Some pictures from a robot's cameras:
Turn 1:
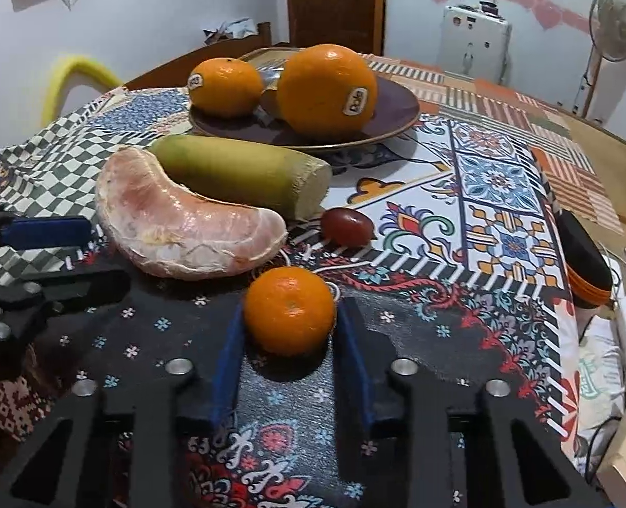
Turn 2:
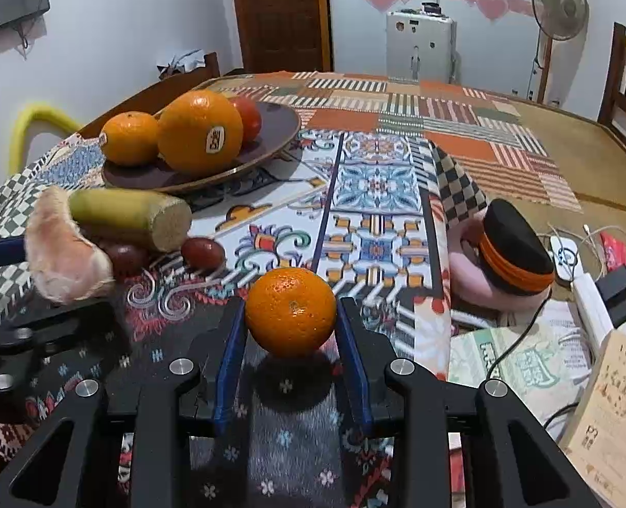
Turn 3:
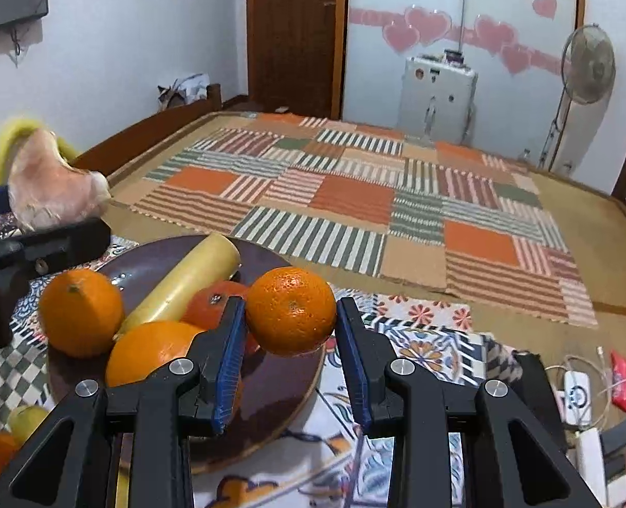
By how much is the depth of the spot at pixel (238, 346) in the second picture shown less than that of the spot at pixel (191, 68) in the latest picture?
171.4cm
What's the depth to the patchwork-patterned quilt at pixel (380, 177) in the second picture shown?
24.1cm
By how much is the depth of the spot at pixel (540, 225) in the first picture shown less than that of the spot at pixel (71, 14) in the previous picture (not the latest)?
66.9cm
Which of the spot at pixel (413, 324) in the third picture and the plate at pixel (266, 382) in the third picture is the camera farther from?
the spot at pixel (413, 324) in the third picture
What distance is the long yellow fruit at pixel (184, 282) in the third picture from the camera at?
19.3cm
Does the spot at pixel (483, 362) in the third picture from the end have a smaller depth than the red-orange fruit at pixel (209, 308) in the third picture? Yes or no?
yes
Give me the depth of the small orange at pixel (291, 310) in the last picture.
10.5cm
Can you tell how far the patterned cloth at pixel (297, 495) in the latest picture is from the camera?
13.5cm
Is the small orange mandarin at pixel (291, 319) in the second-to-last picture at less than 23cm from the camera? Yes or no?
yes
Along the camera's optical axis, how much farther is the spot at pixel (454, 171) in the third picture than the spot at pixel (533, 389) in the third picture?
62.2cm
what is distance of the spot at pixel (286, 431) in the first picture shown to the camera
9.9cm
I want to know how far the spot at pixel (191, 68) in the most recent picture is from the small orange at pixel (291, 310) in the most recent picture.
229.3cm
